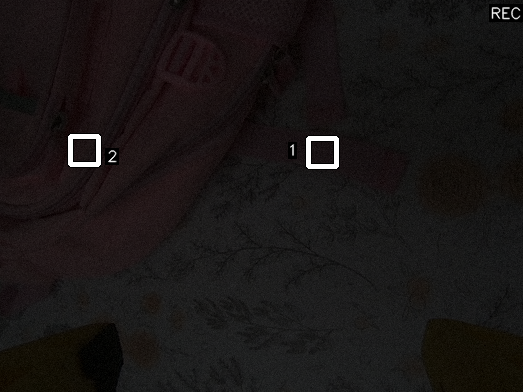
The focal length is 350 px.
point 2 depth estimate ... 215 mm
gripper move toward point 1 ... right by 39 mm, up by 1 mm, forward by 165 mm
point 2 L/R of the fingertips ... left
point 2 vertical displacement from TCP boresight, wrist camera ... up by 11 mm
